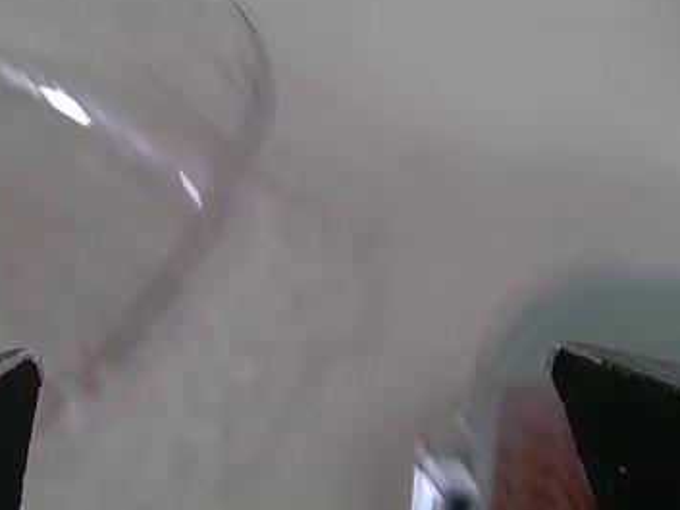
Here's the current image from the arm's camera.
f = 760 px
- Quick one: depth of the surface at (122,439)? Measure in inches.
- I'd estimate 8.5 inches.
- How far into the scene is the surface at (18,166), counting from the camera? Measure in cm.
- Somewhere near 24.7 centimeters.
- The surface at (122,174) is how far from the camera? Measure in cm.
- Roughly 25.2 centimeters from the viewpoint.
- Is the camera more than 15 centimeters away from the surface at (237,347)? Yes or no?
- Yes
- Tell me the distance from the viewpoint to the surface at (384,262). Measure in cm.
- Maybe 25.3 centimeters.
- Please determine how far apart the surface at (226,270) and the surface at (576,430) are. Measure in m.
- They're about 0.158 meters apart.
